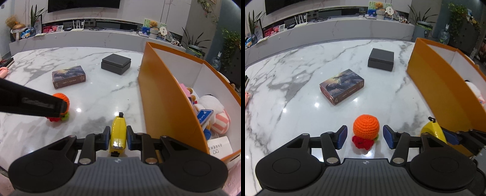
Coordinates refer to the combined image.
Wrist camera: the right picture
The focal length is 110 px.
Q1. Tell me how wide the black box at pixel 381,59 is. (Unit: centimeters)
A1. 7.0cm

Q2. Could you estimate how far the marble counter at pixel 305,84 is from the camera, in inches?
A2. 10.3in

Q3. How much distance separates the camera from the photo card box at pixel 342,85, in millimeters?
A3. 232mm

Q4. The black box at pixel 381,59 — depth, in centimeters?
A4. 29.5cm

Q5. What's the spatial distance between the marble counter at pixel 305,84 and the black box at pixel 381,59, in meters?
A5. 0.216m

